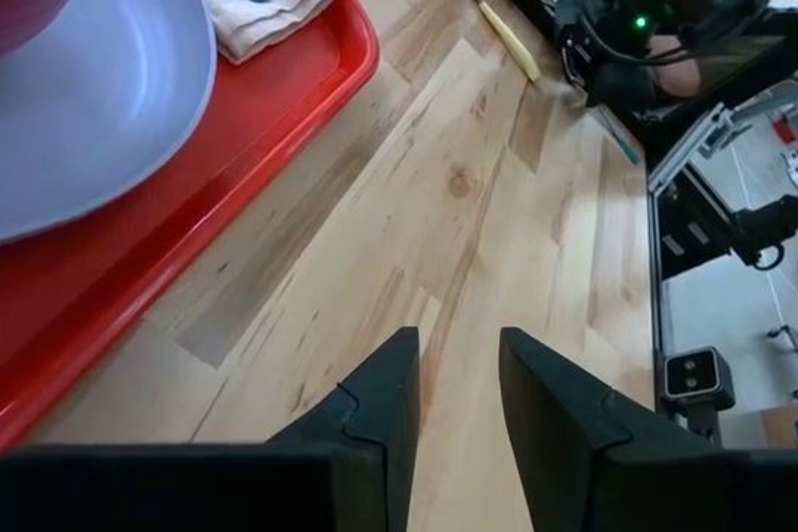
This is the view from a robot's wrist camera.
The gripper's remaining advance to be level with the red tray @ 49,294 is 0.063 metres.
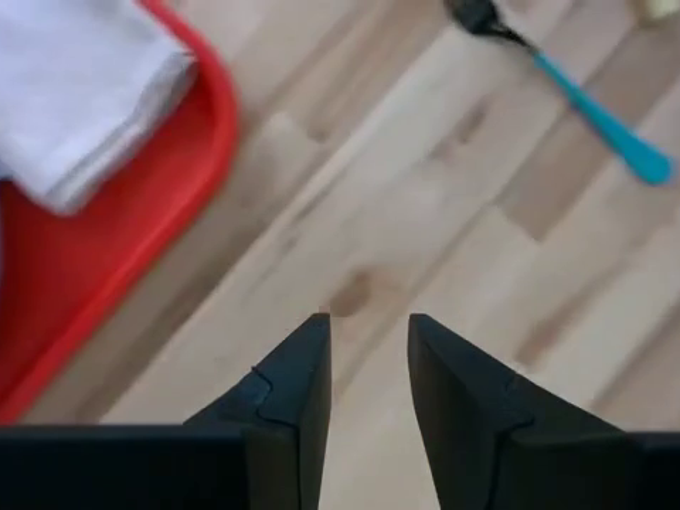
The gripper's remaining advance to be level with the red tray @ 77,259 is 0.160 metres.
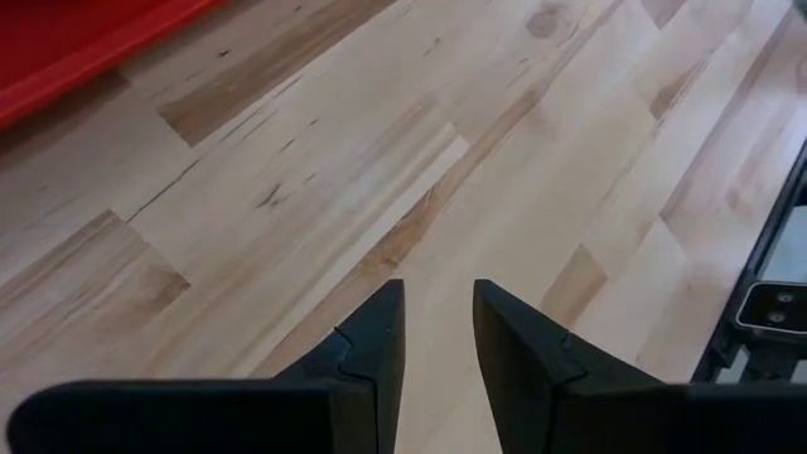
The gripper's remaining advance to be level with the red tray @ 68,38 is 0.082 metres.
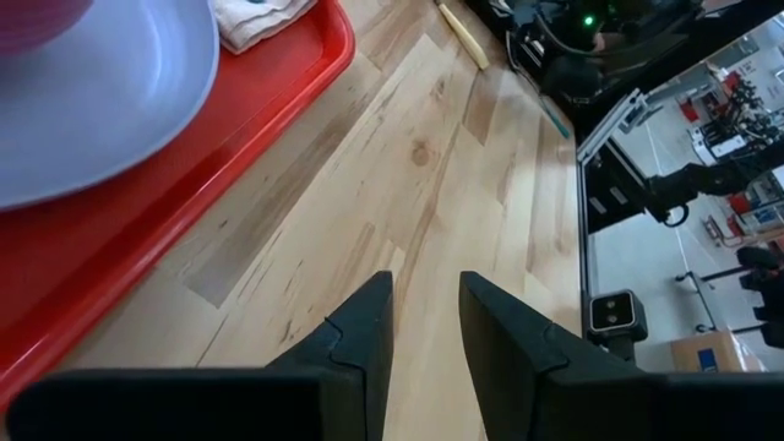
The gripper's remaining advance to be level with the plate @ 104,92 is 0.117 metres.
